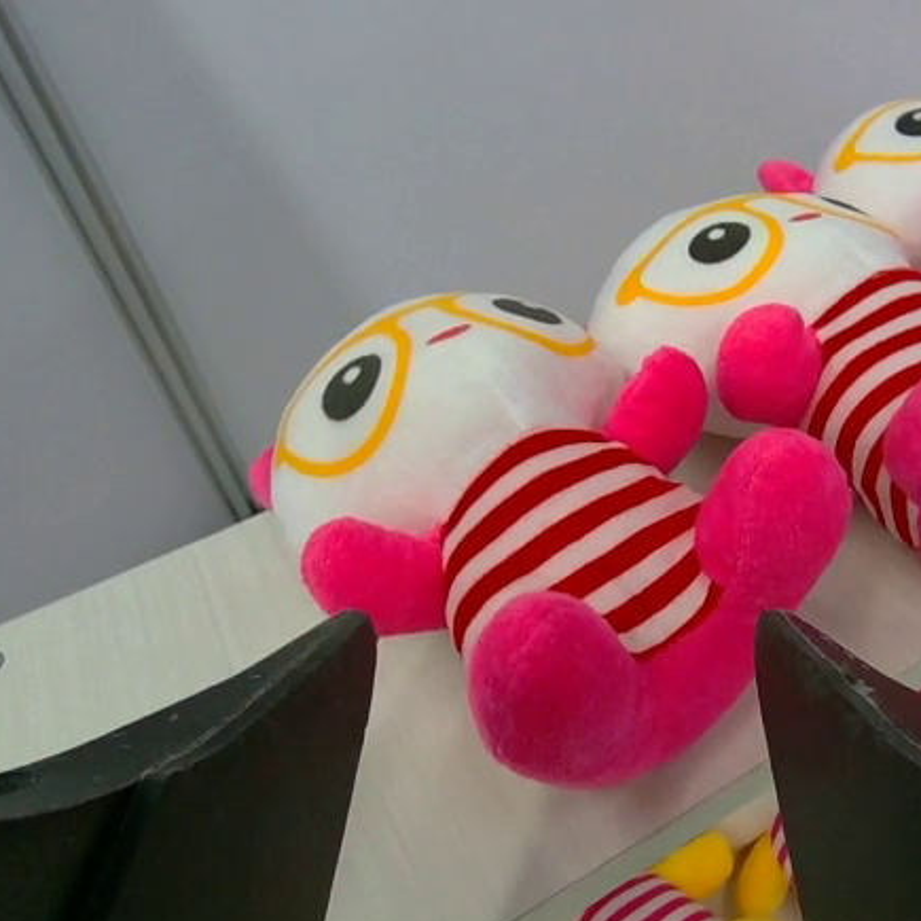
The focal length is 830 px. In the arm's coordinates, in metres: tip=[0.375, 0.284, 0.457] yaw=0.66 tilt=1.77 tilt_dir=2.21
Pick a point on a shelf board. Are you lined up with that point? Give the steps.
Shelf board: pixel (468, 858)
Spot straight below the gripper: (586, 754)
Offset right in the picture ≈ -0.036 m
Offset up in the picture ≈ 0.007 m, ignoring height (the point only appears below the landing spot because of the viewpoint)
Picture right, in the arm's axes = (cos(yaw), sin(yaw)) = (cos(0.66), sin(0.66)) = (0.790, 0.613)
Picture up, in the arm's axes = (-sin(yaw), cos(yaw)) = (-0.613, 0.790)
Move = offset right * picture right + offset up * picture up = -0.036 * (0.790, 0.613) + 0.007 * (-0.613, 0.790) = (-0.033, -0.017) m
Goal = tip + move = (0.375, 0.284) + (-0.033, -0.017) = (0.342, 0.267) m
Distance to move = sqrt((-0.033)^2 + (-0.017)^2) = 0.037 m
Lined up (within 0.02 m)? 0.037 >= 0.02, so no
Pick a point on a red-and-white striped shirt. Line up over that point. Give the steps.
Red-and-white striped shirt: pixel (568, 513)
Spot straight below the gripper: (586, 754)
Offset right in the picture ≈ -0.002 m
Offset up in the picture ≈ 0.056 m
Picture right, in the arm's axes = (cos(yaw), sin(yaw)) = (cos(0.66), sin(0.66)) = (0.790, 0.613)
Picture up, in the arm's axes = (-sin(yaw), cos(yaw)) = (-0.613, 0.790)
Move = offset right * picture right + offset up * picture up = -0.002 * (0.790, 0.613) + 0.056 * (-0.613, 0.790) = (-0.036, 0.043) m
Goal = tip + move = (0.375, 0.284) + (-0.036, 0.043) = (0.339, 0.327) m
Distance to move = sqrt((-0.036)^2 + 0.043^2) = 0.056 m
Lined up before moving (within 0.02 m)? 0.056 >= 0.02, so no
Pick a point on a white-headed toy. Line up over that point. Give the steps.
White-headed toy: pixel (803, 312)
Spot straight below the gripper: (586, 754)
Offset right in the picture ≈ 0.071 m
Offset up in the picture ≈ 0.132 m
Picture right, in the arm's axes = (cos(yaw), sin(yaw)) = (cos(0.66), sin(0.66)) = (0.790, 0.613)
Picture up, in the arm's axes = (-sin(yaw), cos(yaw)) = (-0.613, 0.790)
Move = offset right * picture right + offset up * picture up = 0.071 * (0.790, 0.613) + 0.132 * (-0.613, 0.790) = (-0.025, 0.148) m
Goal = tip + move = (0.375, 0.284) + (-0.025, 0.148) = (0.350, 0.432) m
Distance to move = sqrt((-0.025)^2 + 0.148^2) = 0.150 m
Lined up before moving (within 0.02 m)? 0.150 >= 0.02, so no
